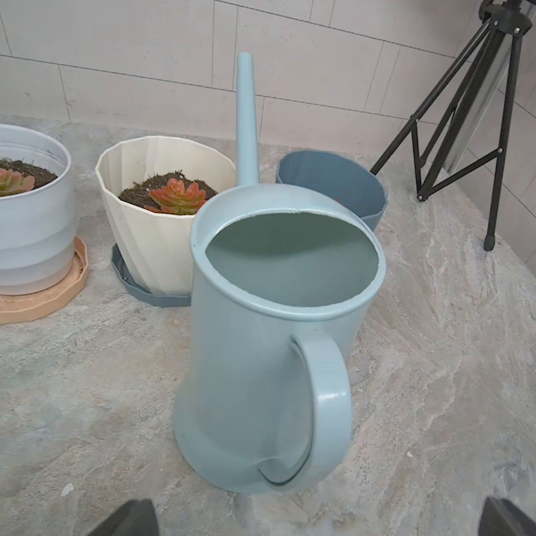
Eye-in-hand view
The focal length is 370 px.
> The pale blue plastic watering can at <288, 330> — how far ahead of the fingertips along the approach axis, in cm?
about 10 centimeters
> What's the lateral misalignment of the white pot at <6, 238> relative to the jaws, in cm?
27 centimeters to the left
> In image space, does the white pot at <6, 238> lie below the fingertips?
no
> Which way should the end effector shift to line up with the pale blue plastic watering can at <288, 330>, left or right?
left
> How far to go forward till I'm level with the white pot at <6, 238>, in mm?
about 239 millimeters
